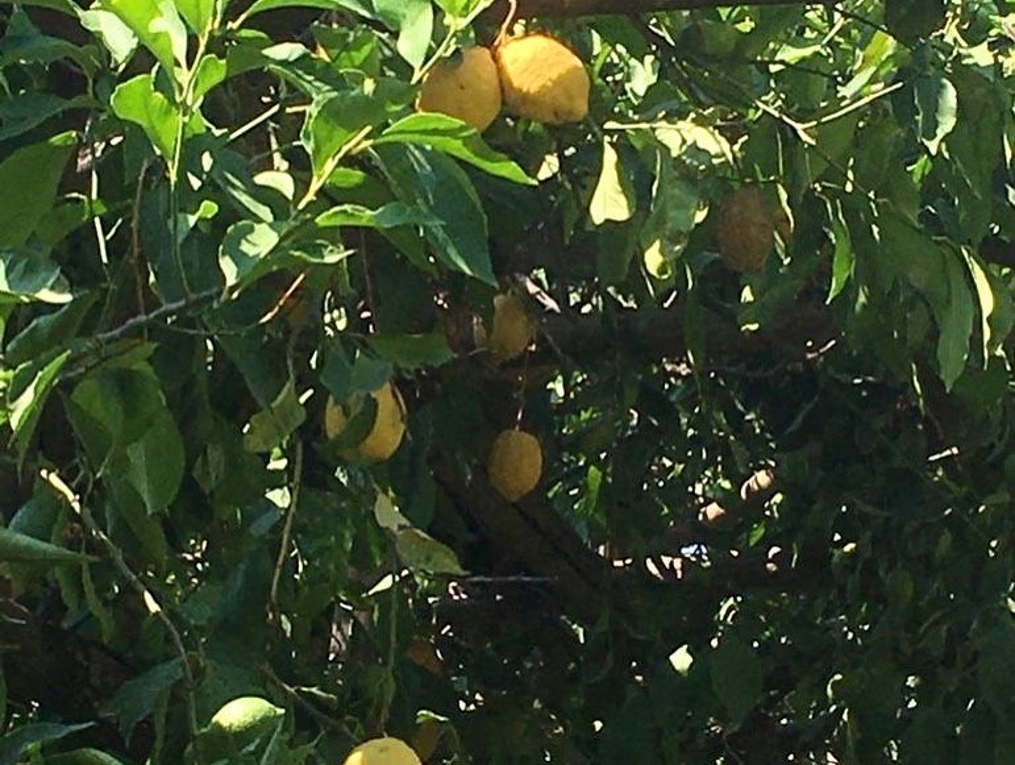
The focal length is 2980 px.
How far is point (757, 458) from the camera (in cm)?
366.6
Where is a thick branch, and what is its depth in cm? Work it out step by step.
Position in the image: (532, 540)
Edges: (433, 458), (602, 598)
Apparent span = sqrt((602 - 433)^2 + (598 - 458)^2) = 219 px
Real span: about 25.3 cm
Distance from the camera = focal length * real span / apparent span = 2980 * 25.3 / 219 = 344.3 cm
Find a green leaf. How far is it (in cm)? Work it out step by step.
Position in the image: (453, 144)
Edges: (395, 123), (535, 181)
Apparent span = sqrt((535 - 395)^2 + (181 - 123)^2) = 152 px
Real span: about 9.8 cm
Distance from the camera = focal length * real span / apparent span = 2980 * 9.8 / 152 = 192.1 cm
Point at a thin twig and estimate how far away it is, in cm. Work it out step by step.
Position in the image: (132, 582)
Edges: (53, 472), (195, 735)
Apparent span = sqrt((195 - 53)^2 + (735 - 472)^2) = 299 px
Real span: about 21.6 cm
Distance from the camera = focal length * real span / apparent span = 2980 * 21.6 / 299 = 215.3 cm
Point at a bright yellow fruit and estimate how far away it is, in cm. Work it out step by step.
Position in the image: (543, 79)
Edges: (502, 44), (583, 116)
Apparent span = sqrt((583 - 502)^2 + (116 - 44)^2) = 108 px
Real span: about 8.6 cm
Distance from the camera = focal length * real span / apparent span = 2980 * 8.6 / 108 = 237.3 cm
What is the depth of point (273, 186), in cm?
203.7
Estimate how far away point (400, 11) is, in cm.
202.7
